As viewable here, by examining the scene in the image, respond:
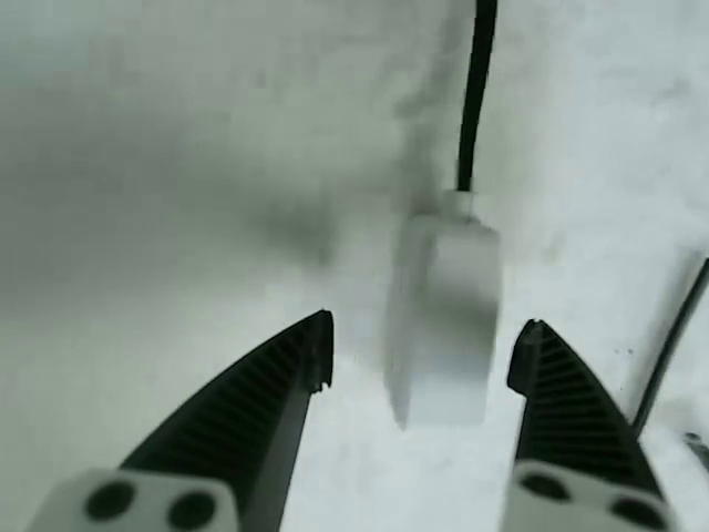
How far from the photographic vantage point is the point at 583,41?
0.455ft

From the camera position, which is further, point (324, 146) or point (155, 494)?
point (324, 146)

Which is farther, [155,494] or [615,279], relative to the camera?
[615,279]

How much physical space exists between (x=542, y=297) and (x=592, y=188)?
1.40 inches

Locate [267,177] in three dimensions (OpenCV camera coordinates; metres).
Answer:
(-0.022, -0.022, 0.137)

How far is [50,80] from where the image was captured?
124 millimetres

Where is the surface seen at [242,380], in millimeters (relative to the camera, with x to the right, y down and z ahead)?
(-22, 25, 102)

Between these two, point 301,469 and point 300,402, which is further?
point 301,469

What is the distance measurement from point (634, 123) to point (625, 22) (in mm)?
28

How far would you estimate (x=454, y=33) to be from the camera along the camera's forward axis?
134 millimetres

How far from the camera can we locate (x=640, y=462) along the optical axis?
83 millimetres

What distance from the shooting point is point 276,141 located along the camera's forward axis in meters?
0.13

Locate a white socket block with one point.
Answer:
(443, 311)

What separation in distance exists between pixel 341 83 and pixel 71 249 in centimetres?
8.4

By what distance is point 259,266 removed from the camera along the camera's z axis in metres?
0.14

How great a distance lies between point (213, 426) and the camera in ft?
0.30

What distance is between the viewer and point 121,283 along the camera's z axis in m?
0.14

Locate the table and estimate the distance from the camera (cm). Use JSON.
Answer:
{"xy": [167, 166], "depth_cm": 13.2}

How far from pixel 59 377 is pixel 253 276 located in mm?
61
